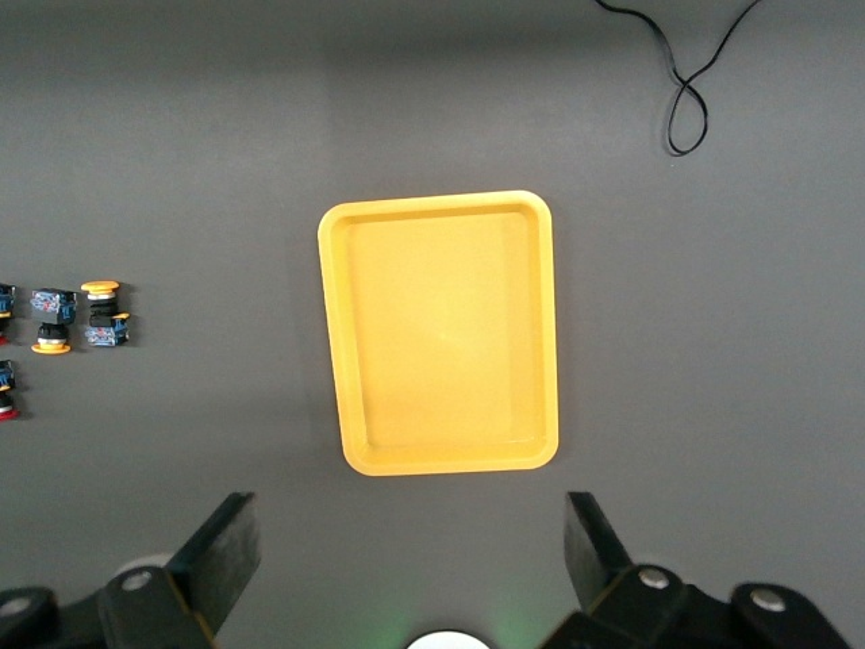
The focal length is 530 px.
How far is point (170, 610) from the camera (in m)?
0.09
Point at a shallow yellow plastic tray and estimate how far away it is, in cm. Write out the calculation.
Pixel: (439, 300)
Edges: (433, 198), (447, 472)
Apparent size = sqrt((447 - 433)^2 + (472 - 198)^2) = 274 px
Actual size: about 33.4 cm
Distance = focal length * actual size / apparent size = 530 * 33.4 / 274 = 64.6 cm
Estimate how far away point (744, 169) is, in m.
0.59
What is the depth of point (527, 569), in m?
0.70
